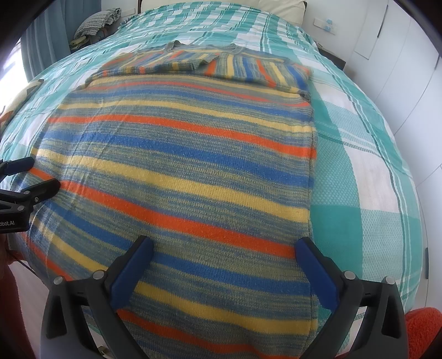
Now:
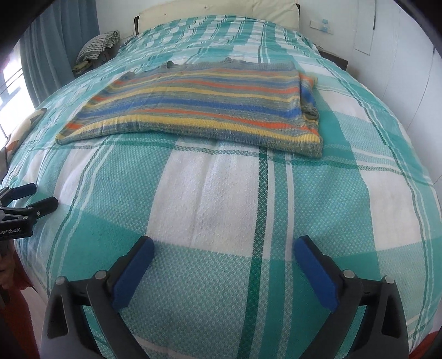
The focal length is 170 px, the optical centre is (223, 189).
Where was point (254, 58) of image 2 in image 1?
[256, 47]
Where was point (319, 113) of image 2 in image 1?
[311, 100]
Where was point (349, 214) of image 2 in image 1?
[333, 175]
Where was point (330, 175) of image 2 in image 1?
[317, 144]
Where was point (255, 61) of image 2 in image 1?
[258, 49]
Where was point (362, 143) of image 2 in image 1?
[346, 127]
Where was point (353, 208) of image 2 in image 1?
[336, 171]
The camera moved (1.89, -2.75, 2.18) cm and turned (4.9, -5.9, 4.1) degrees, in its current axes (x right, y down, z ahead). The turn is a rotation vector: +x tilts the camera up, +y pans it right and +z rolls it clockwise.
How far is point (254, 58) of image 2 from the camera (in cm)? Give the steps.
In image 1: (256, 47)
Lens distortion: too large to triangulate
Depth by eye ~ 30.5 cm
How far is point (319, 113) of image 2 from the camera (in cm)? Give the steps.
In image 1: (311, 100)
Lens distortion: too large to triangulate
Depth by eye ~ 16.5 cm
